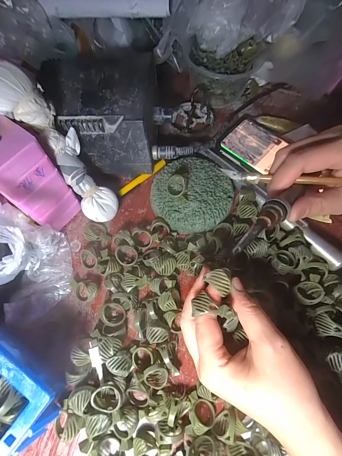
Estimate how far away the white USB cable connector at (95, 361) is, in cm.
22.5
